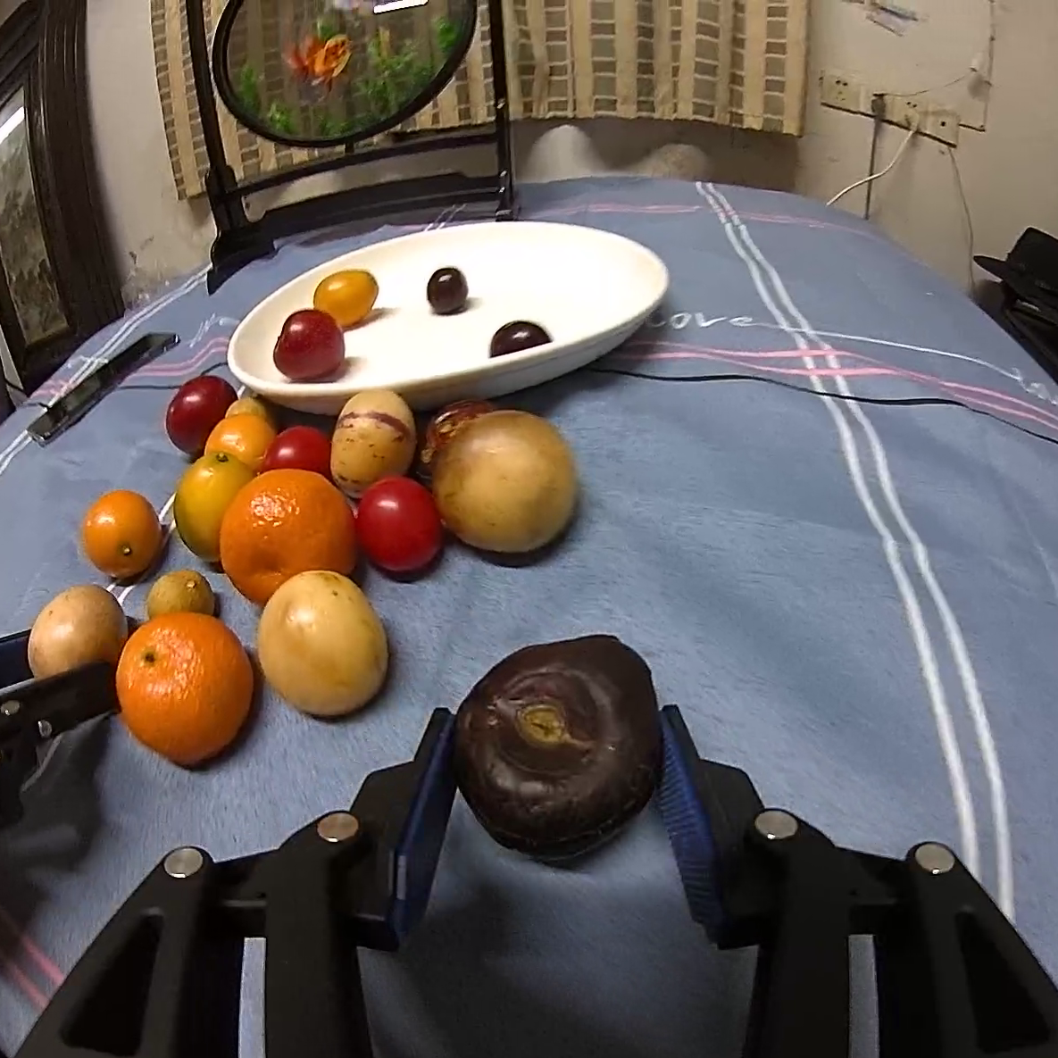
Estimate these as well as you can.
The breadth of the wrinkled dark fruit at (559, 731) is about 4.1 centimetres.
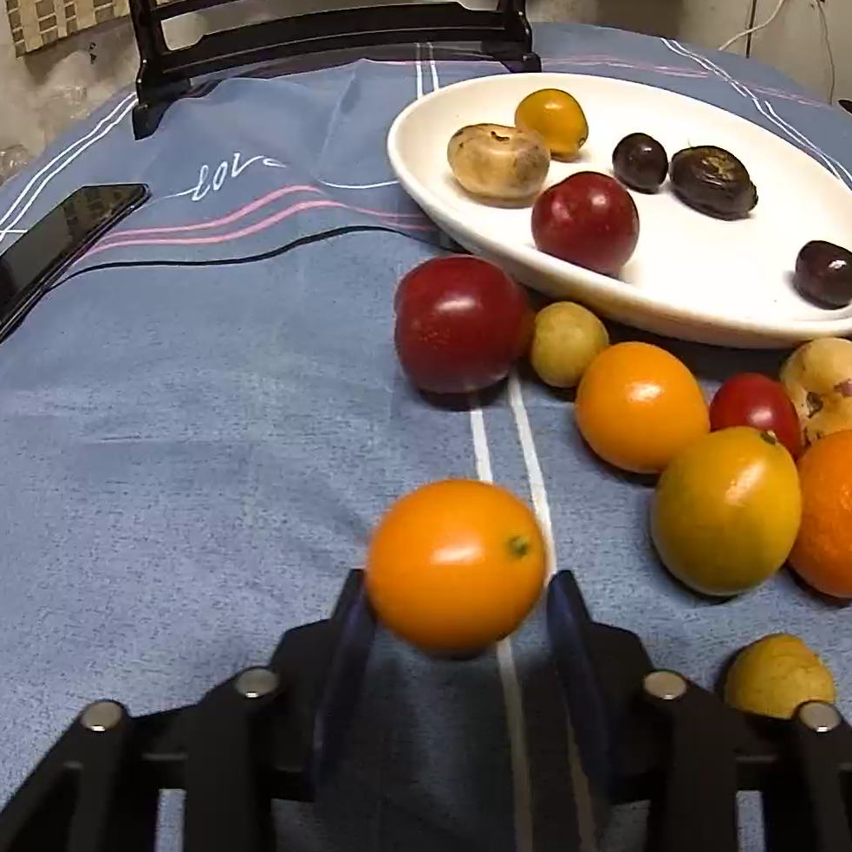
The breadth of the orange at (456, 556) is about 3.5 centimetres.
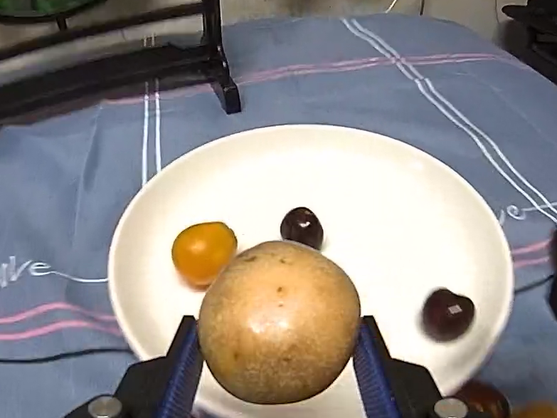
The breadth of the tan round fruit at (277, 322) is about 3.9 centimetres.
